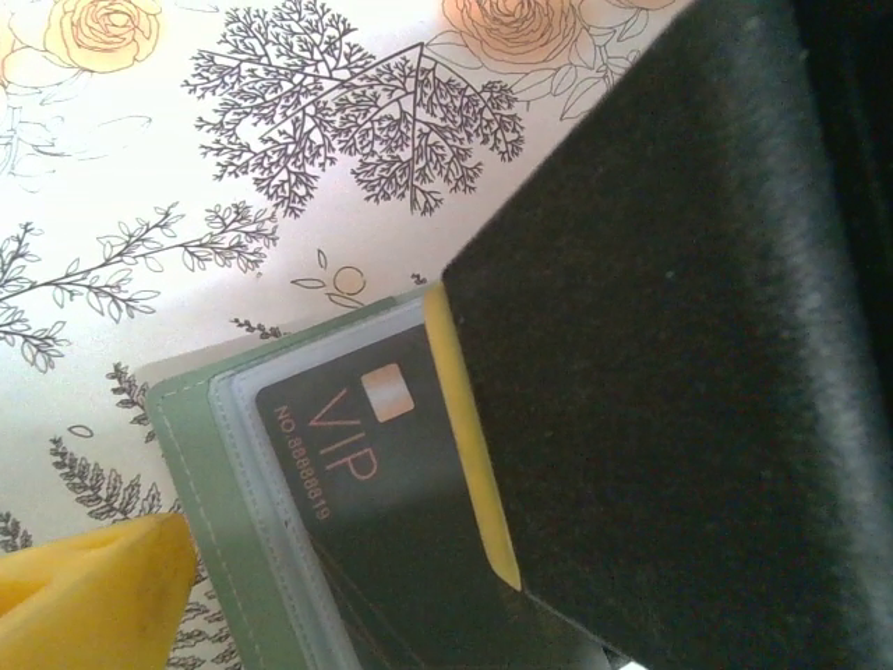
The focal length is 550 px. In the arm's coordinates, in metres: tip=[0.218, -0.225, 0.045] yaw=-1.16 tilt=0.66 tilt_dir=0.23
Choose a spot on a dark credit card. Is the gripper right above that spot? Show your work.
Dark credit card: at (377, 489)
Where the gripper would land: (461, 534)
Offset right in the image ≈ -0.015 m
Offset up in the image ≈ 0.006 m
Image right, in the arm's axes = (cos(yaw), sin(yaw)) = (cos(-1.16), sin(-1.16)) = (0.399, -0.917)
Image up, in the arm's axes = (-sin(yaw), cos(yaw)) = (0.917, 0.399)
Move = offset right · image right + offset up · image up = -0.015 · (0.399, -0.917) + 0.006 · (0.917, 0.399) = (0.000, 0.016) m
New position = tip + move = (0.218, -0.225) + (0.000, 0.016) = (0.218, -0.209) m
Distance to move = √(0.000² + 0.016²) = 0.016 m
Lined up (within 0.02 m)? 0.016 < 0.02, so yes
